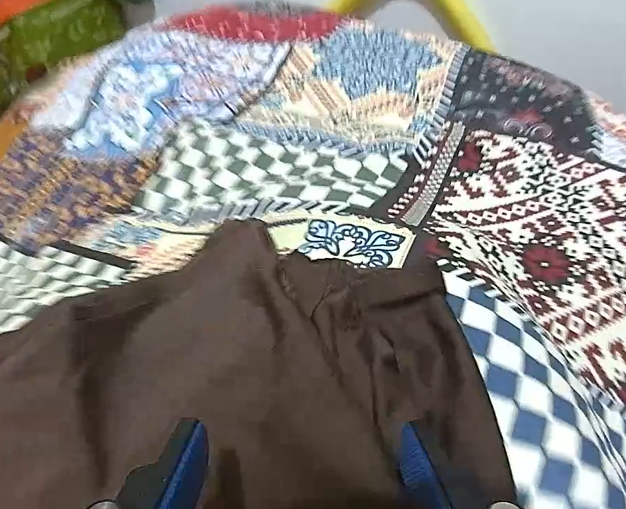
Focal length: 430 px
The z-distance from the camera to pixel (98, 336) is 17.6 centimetres.
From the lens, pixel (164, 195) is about 32.3 centimetres away.
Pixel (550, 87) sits 36.0 centimetres from the camera.
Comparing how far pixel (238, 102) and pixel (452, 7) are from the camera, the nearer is pixel (238, 102).
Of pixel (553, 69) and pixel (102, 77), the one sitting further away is pixel (553, 69).
